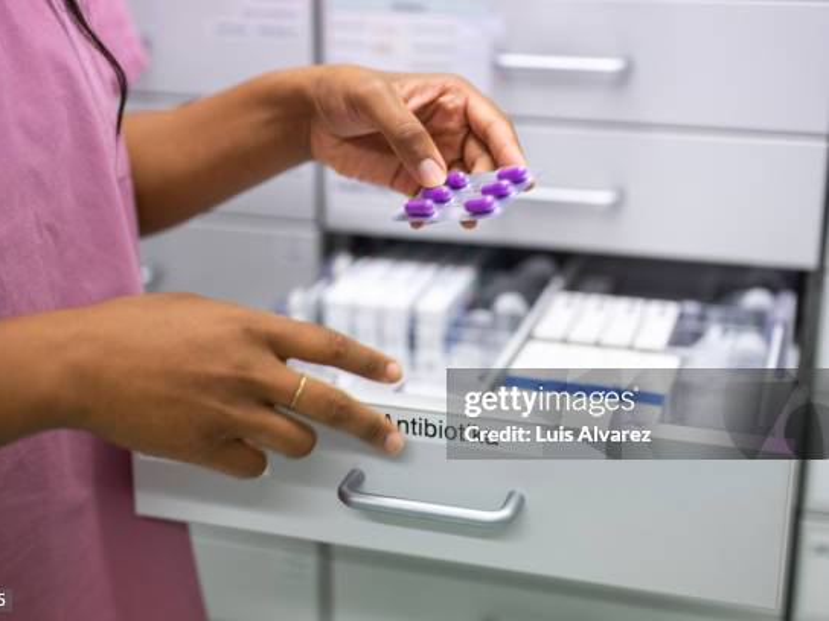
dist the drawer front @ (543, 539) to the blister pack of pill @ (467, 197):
20 centimetres
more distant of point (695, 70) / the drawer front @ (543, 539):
point (695, 70)
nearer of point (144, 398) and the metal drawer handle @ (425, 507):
point (144, 398)
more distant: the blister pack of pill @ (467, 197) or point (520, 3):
point (520, 3)
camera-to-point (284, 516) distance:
104 centimetres
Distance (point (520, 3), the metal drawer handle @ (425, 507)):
43 centimetres
